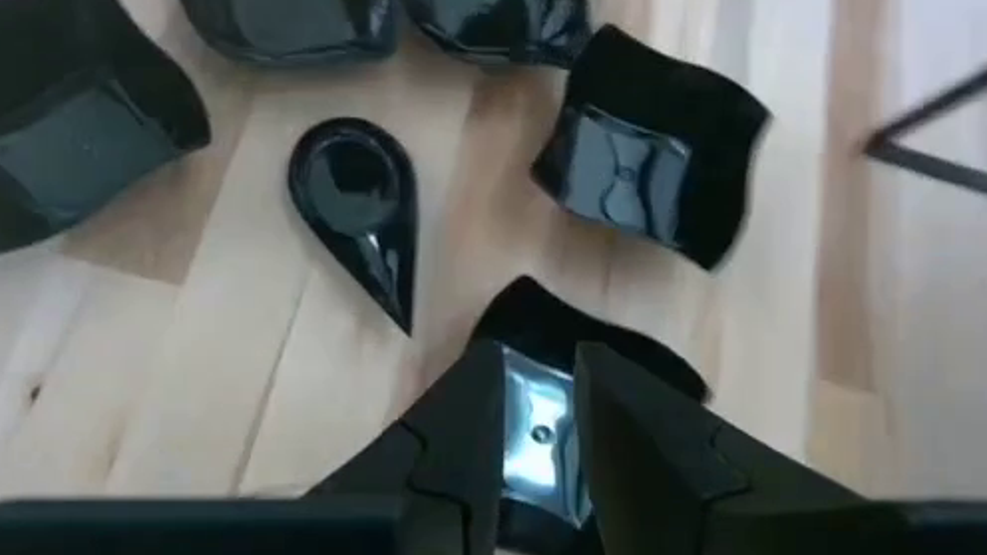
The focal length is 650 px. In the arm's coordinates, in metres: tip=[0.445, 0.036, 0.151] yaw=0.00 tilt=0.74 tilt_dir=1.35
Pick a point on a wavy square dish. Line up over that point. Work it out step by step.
Wavy square dish: at (34, 106)
Going straight down, the gripper lands at: (427, 436)
Offset right in the picture ≈ -0.147 m
Offset up in the picture ≈ 0.106 m
Picture right, in the arm's axes = (cos(yaw), sin(yaw)) = (cos(0.00), sin(0.00)) = (1.000, 0.000)
Picture up, in the arm's axes = (-sin(yaw), cos(yaw)) = (0.000, 1.000)
Move = offset right × picture right + offset up × picture up = -0.147 × (1.000, 0.000) + 0.106 × (0.000, 1.000) = (-0.147, 0.106) m
Goal = tip + move = (0.445, 0.036) + (-0.147, 0.106) = (0.298, 0.142) m
Distance to move = √((-0.147)² + 0.106²) = 0.181 m
Lined up already (within 0.02 m)? 0.181 ≥ 0.02, so no
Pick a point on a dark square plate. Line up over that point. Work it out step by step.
Dark square plate: at (542, 416)
Going straight down, the gripper lands at: (427, 436)
Offset right in the picture ≈ 0.044 m
Offset up in the picture ≈ 0.008 m
Picture right, in the arm's axes = (cos(yaw), sin(yaw)) = (cos(0.00), sin(0.00)) = (1.000, 0.000)
Picture up, in the arm's axes = (-sin(yaw), cos(yaw)) = (0.000, 1.000)
Move = offset right × picture right + offset up × picture up = 0.044 × (1.000, 0.000) + 0.008 × (0.000, 1.000) = (0.044, 0.008) m
Goal = tip + move = (0.445, 0.036) + (0.044, 0.008) = (0.489, 0.044) m
Distance to move = √(0.044² + 0.008²) = 0.045 m
Lined up already (within 0.02 m)? 0.045 ≥ 0.02, so no
